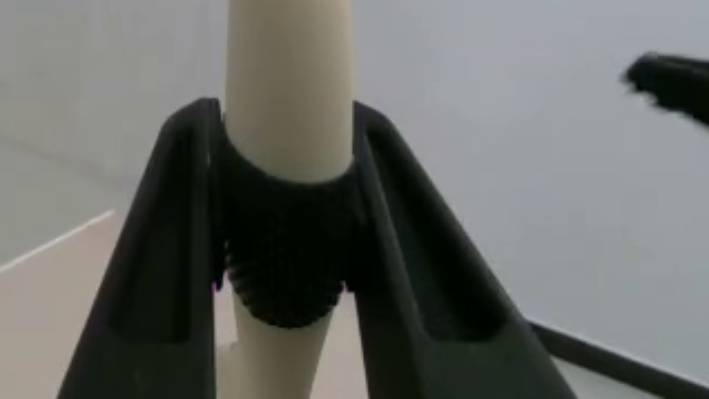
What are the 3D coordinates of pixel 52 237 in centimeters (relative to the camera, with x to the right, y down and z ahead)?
(-39.5, 5.0, 90.9)

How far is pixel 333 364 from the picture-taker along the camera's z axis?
0.832 meters

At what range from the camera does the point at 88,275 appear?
2.808 feet

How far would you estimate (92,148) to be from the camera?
945mm

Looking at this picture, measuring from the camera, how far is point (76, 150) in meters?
0.908

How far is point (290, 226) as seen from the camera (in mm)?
89

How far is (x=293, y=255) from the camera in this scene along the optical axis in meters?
0.093

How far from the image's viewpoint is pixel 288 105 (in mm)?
82

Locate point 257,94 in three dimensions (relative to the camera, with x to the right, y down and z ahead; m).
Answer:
(-0.011, -0.012, 0.082)

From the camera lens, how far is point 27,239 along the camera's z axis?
852 mm

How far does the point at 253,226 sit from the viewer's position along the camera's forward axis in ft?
0.293

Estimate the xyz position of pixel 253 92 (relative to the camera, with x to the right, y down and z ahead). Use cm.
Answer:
(-1.2, -1.2, 8.2)
